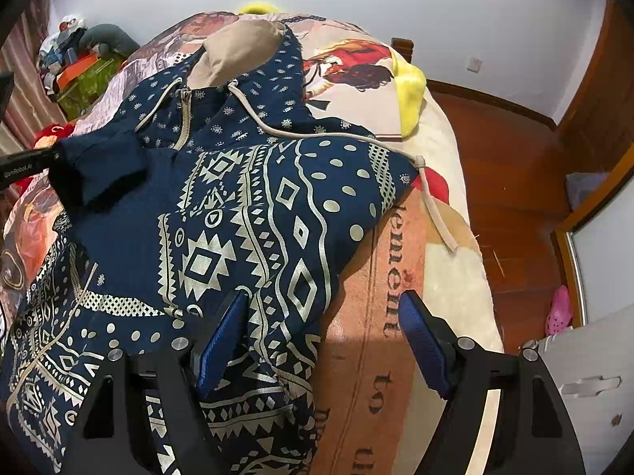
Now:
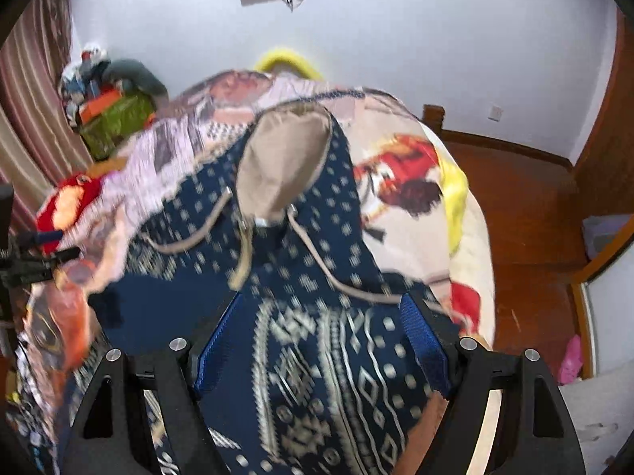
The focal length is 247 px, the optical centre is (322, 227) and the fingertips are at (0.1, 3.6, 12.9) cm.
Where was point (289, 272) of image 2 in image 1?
[222, 128]
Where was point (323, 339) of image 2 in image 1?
[247, 165]
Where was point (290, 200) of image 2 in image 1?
[233, 77]
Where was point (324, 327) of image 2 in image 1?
[251, 156]
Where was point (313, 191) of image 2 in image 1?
[257, 71]
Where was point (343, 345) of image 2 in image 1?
[266, 163]
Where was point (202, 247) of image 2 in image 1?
[149, 128]
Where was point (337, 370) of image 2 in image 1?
[254, 183]
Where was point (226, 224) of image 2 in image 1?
[172, 104]
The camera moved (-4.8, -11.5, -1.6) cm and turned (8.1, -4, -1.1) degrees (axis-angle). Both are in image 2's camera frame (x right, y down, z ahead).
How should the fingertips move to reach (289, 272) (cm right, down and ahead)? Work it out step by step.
Match in image 1: (222, 128)
Lens distortion: too large to triangulate
Estimated depth: about 25.4 cm
Right of the camera = (x - centre x) * depth / focal length = (289 - 322) * 25.4 / 247 = -3.4 cm
Down from the camera = (y - centre y) * depth / focal length = (272 - 227) * 25.4 / 247 = 4.6 cm
From the fingertips = (right, down, depth) - fingertips = (-3.4, 4.6, 25.4) - (0.1, 3.6, 12.9) = (-3.5, 1.0, 12.5) cm
Between the fingers? no
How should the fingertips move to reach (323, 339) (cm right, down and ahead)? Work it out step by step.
Match in image 1: (247, 165)
Lens distortion: too large to triangulate
Estimated depth: about 18.9 cm
Right of the camera: about 0.1 cm
Down from the camera: about 9.3 cm
From the fingertips = (right, down, depth) - fingertips = (0.1, 9.3, 18.9) - (0.1, 3.6, 12.9) = (0.0, 5.7, 6.0) cm
Between the fingers? no
